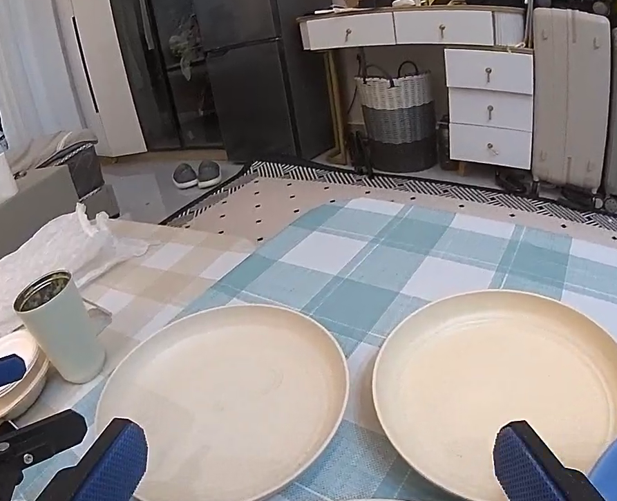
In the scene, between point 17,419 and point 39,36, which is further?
point 39,36

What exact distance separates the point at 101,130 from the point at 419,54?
8.471 ft

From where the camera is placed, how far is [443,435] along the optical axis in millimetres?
261

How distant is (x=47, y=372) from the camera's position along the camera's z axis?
0.411 meters

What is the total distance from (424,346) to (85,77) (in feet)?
11.634

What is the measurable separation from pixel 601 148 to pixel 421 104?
0.857 meters

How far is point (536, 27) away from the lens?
132.5 cm

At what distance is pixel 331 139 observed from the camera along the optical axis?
2.407m

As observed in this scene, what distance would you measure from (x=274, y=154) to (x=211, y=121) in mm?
627

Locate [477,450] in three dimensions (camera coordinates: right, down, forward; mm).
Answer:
(115, 132, 247)

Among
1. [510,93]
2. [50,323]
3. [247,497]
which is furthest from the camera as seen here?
[510,93]

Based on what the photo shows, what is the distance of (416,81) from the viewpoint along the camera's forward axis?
1.823 metres

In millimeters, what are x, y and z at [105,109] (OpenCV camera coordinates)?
(-1621, -1176, 3014)

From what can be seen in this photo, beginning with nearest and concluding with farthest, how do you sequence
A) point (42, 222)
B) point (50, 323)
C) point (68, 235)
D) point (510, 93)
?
point (50, 323)
point (68, 235)
point (42, 222)
point (510, 93)

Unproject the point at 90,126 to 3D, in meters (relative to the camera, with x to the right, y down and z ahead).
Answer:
(-1.853, -1.113, 3.188)

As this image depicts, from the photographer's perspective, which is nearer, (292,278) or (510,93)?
(292,278)

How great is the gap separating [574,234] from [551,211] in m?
0.193

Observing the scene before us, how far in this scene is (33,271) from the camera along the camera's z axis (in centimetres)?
66.8

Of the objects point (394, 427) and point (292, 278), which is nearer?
point (394, 427)

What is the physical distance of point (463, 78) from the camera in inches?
63.60

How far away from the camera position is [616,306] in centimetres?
34.4

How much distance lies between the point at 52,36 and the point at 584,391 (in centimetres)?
378.9

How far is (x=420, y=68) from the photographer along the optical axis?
6.400 ft
